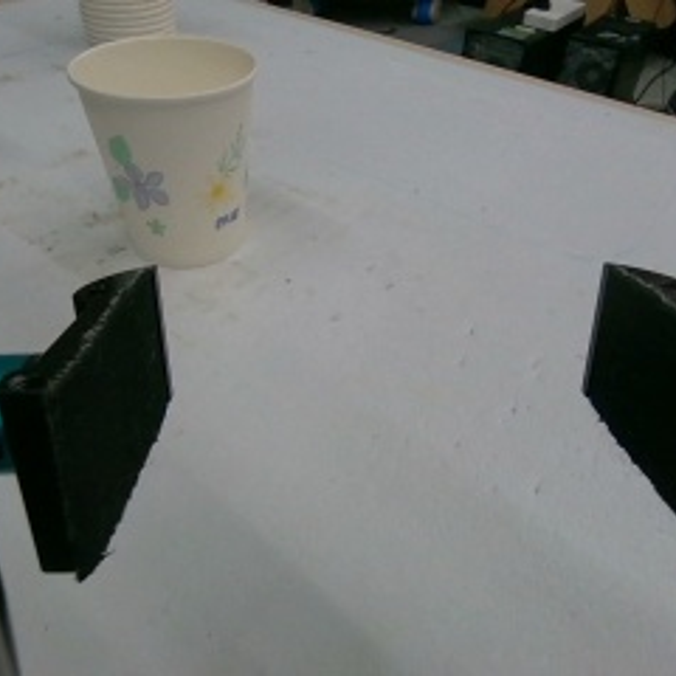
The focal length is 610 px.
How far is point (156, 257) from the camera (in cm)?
27.3
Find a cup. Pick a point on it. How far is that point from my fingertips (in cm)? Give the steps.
Where the fingertips would meet: at (377, 373), depth ≈ 11.2 cm
Cup: at (181, 218), depth ≈ 25.5 cm
Forward = object depth - fingertip depth = 25.5 - 11.2 = 14.3 cm
Right of the fingertips ≈ -7.0 cm
Down from the fingertips ≈ -5.6 cm
Total distance = √(forward² + right² + down²) = √(14.3² + (-7.0)² + (-5.6)²) = 16.9 cm
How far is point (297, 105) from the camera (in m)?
0.415
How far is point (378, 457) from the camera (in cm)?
20.2
